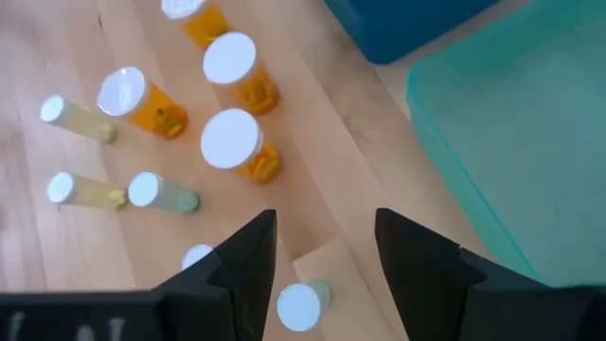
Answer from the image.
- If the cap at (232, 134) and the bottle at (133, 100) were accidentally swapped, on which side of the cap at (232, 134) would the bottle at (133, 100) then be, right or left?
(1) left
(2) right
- (2) right
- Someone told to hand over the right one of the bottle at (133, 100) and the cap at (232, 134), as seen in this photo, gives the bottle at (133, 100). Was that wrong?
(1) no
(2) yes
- (2) yes
